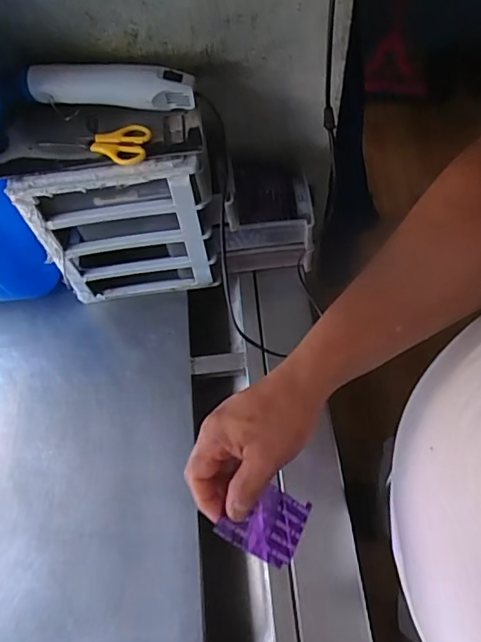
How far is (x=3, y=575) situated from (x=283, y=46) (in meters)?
0.72

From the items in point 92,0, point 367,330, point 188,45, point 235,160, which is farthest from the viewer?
point 235,160

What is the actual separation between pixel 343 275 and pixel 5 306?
0.73m

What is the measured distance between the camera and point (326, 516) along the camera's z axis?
70.1 centimetres

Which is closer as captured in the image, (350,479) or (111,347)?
(111,347)

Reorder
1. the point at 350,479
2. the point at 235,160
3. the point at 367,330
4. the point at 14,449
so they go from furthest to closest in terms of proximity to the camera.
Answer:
1. the point at 350,479
2. the point at 235,160
3. the point at 14,449
4. the point at 367,330

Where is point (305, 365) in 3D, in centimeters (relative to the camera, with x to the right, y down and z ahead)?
(4.7, 3.2, 36.4)

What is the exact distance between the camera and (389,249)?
0.36 m

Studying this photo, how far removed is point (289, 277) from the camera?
783 mm

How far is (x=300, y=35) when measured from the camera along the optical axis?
586mm

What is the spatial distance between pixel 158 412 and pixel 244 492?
13.44 inches

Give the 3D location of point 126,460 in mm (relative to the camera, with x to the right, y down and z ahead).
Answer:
(-148, 180, 676)

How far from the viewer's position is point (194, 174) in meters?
0.57

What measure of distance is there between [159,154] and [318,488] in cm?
47.3

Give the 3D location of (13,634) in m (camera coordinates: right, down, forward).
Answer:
(-0.257, 0.354, 0.607)

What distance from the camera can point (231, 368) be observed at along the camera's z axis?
73.0cm

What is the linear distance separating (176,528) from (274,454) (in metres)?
0.34

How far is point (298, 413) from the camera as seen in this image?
0.36 metres

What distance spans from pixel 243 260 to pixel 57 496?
397mm

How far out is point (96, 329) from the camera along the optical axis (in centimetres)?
75.9

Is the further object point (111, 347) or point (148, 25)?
point (111, 347)

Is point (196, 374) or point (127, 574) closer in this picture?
point (127, 574)

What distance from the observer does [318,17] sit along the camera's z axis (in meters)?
0.57
